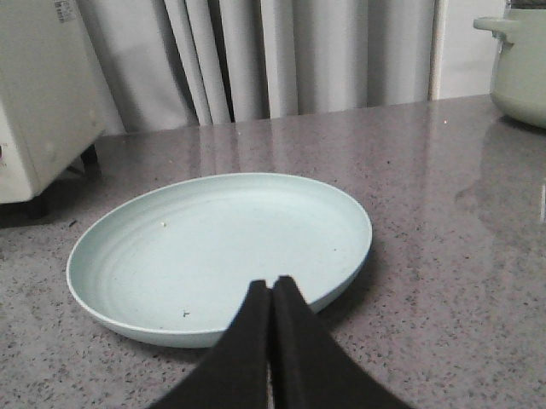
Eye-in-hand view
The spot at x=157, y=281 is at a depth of 28.0 cm.
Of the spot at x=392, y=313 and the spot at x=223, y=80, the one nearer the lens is the spot at x=392, y=313.
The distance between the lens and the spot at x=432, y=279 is 26.8 cm.
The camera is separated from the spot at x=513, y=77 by 49.1 cm.
